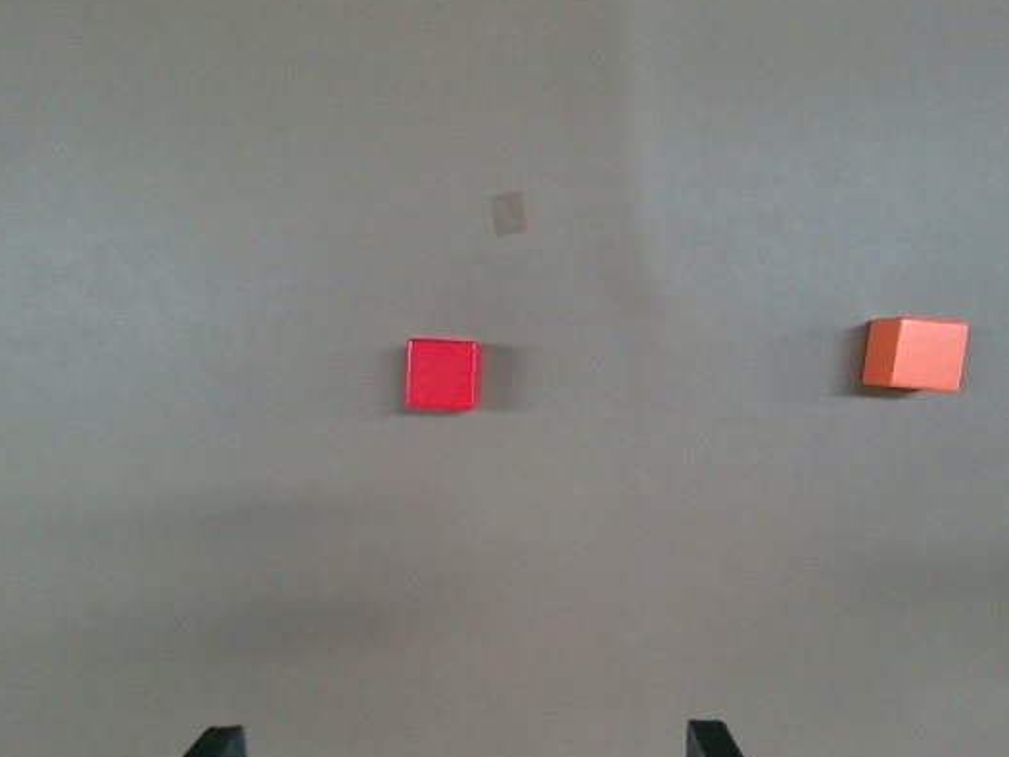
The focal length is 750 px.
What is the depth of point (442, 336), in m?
0.566
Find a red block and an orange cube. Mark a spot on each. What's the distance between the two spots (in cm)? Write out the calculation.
Red block: at (442, 374), depth ≈ 53.2 cm
Orange cube: at (914, 355), depth ≈ 51.9 cm
Gap across the image ≈ 33.3 cm
Depth gap = 53.2 - 51.9 = 1.3 cm
Total distance = √(gap across the image² + depth gap²) = √(33.3² + 1.3²) = 33.3 cm
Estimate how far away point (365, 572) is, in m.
0.593
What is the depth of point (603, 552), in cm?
58.7
